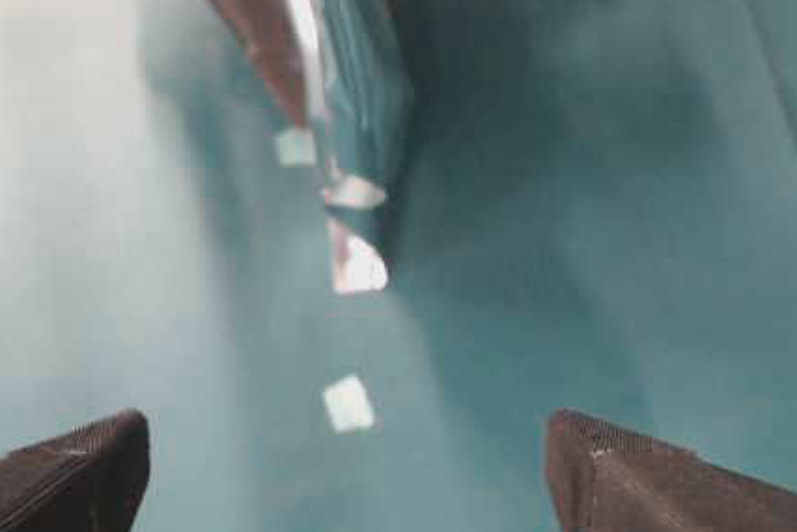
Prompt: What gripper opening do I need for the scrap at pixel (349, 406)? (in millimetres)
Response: 14 mm

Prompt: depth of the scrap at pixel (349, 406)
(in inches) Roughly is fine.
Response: 15 in

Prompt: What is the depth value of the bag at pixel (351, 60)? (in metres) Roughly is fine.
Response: 0.23 m

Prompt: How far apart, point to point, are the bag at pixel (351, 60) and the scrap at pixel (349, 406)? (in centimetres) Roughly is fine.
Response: 15 cm

